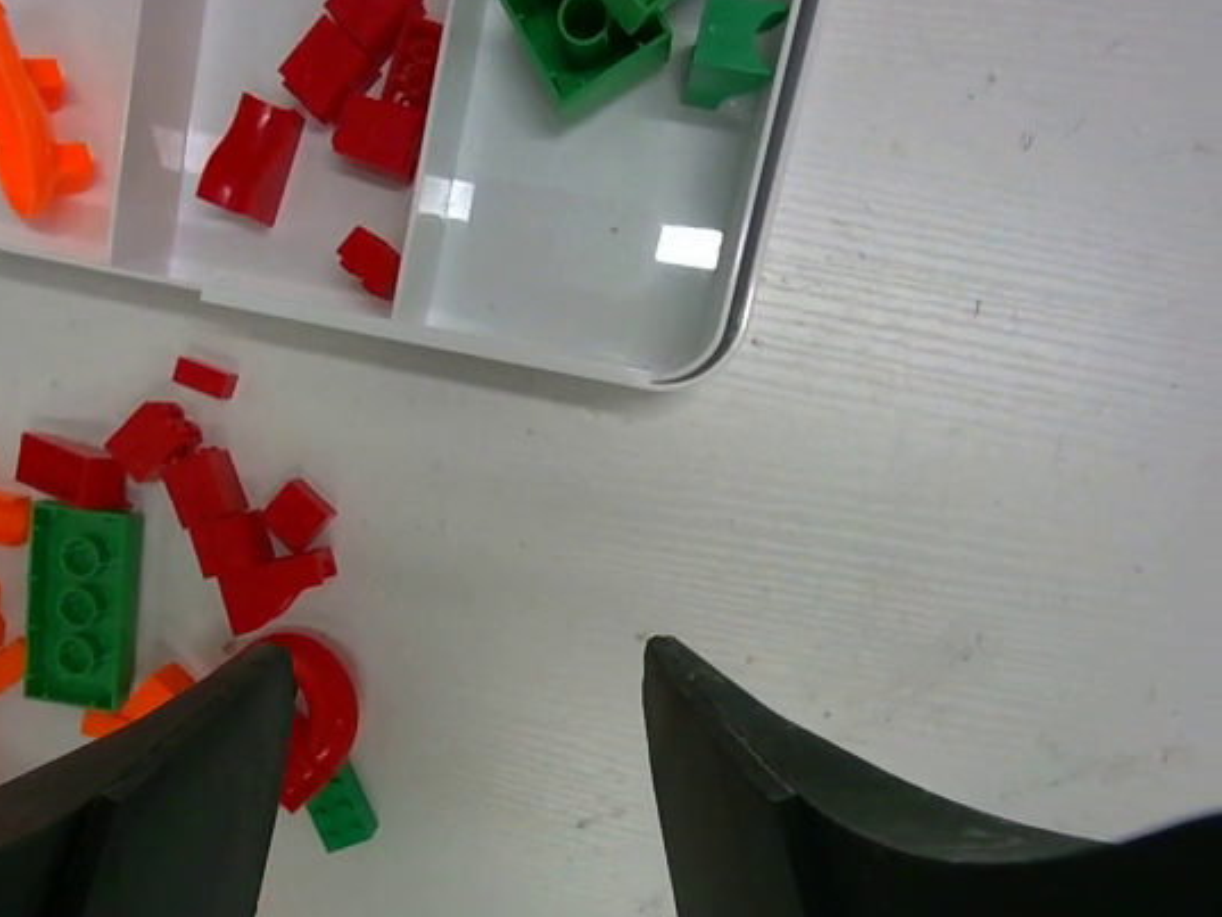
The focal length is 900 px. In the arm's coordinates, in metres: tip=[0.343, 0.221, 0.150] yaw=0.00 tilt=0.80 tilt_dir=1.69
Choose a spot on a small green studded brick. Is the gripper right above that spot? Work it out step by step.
Small green studded brick: at (729, 69)
Going straight down, the gripper lands at: (533, 573)
Gap right in the picture ≈ 0.052 m
Gap up in the picture ≈ 0.124 m
Picture right, in the arm's axes = (cos(yaw), sin(yaw)) = (cos(0.00), sin(0.00)) = (1.000, 0.000)
Picture up, in the arm's axes = (-sin(yaw), cos(yaw)) = (0.000, 1.000)
Move = gap right · picture right + gap up · picture up = 0.052 · (1.000, 0.000) + 0.124 · (0.000, 1.000) = (0.052, 0.124) m
Target = tip + move = (0.343, 0.221) + (0.052, 0.124) = (0.395, 0.345) m
Distance to move = √(0.052² + 0.124²) = 0.134 m
Lined up (within 0.02 m)? 0.134 ≥ 0.02, so no
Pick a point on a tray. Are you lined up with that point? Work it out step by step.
Tray: at (588, 251)
Going straight down, the gripper lands at: (533, 573)
Gap right in the picture ≈ 0.018 m
Gap up in the picture ≈ 0.091 m
Picture right, in the arm's axes = (cos(yaw), sin(yaw)) = (cos(0.00), sin(0.00)) = (1.000, 0.000)
Picture up, in the arm's axes = (-sin(yaw), cos(yaw)) = (0.000, 1.000)
Move = gap right · picture right + gap up · picture up = 0.018 · (1.000, 0.000) + 0.091 · (0.000, 1.000) = (0.018, 0.091) m
Target = tip + move = (0.343, 0.221) + (0.018, 0.091) = (0.361, 0.312) m
Distance to move = √(0.018² + 0.091²) = 0.093 m
Lined up (within 0.02 m)? 0.093 ≥ 0.02, so no
